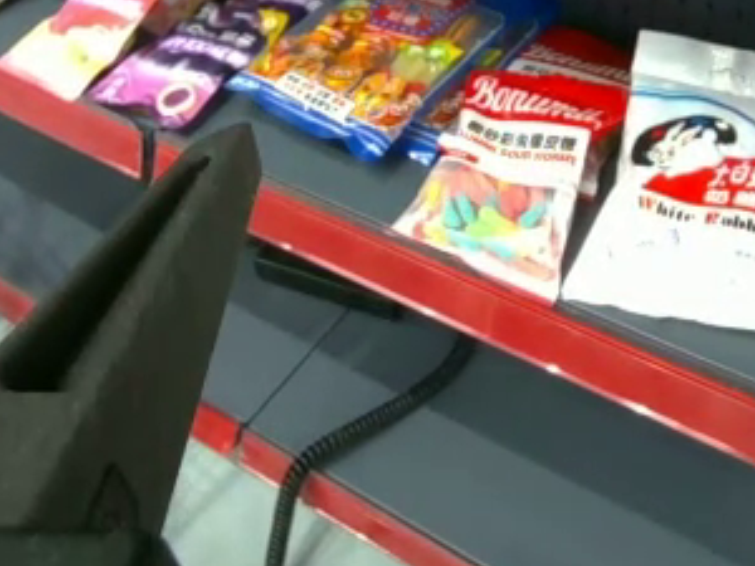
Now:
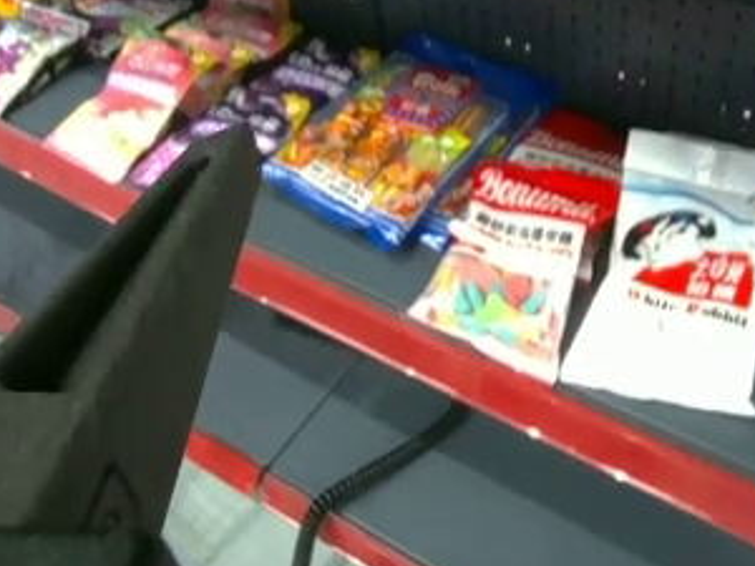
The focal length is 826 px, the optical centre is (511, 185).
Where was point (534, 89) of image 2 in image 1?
[533, 1]
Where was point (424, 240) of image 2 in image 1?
[411, 156]
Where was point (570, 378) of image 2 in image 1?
[572, 295]
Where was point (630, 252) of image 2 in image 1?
[640, 159]
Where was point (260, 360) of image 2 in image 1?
[242, 318]
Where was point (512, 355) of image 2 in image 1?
[508, 272]
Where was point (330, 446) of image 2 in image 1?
[314, 403]
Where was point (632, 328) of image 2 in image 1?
[644, 240]
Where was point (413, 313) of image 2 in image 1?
[398, 228]
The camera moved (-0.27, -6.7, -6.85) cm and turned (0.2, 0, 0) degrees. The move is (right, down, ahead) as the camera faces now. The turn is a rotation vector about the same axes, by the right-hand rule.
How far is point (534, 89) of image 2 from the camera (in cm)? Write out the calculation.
Same point in image 1: (533, 1)
Lens distortion: small
With the camera's turn undone = (533, 1) rotated by (-0.2, 0, 0) degrees = (533, 4)
Disparity in y = 4 - 89 = -85 px
Pixels from centre = 4 - 185 = -181 px
Depth = (focal length × move down - pixels from centre × move ahead) / disparity = (826 × (-6.7) - (-181) × (-6.85)) / (-85) = (-5534.2 - 1239.85) / (-85) = -6774.05 / (-85) = 79.7 cm
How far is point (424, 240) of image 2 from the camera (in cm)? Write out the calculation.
Same point in image 1: (411, 156)
Lens distortion: small
With the camera's turn undone = (411, 156) rotated by (-0.2, 0, 0) degrees = (411, 159)
Disparity in y = 159 - 240 = -81 px
Pixels from centre = 159 - 185 = -26 px
Depth = (focal length × move down - pixels from centre × move ahead) / disparity = (826 × (-6.7) - (-26) × (-6.85)) / (-81) = (-5534.2 - 178.1) / (-81) = -5712.3 / (-81) = 70.5 cm
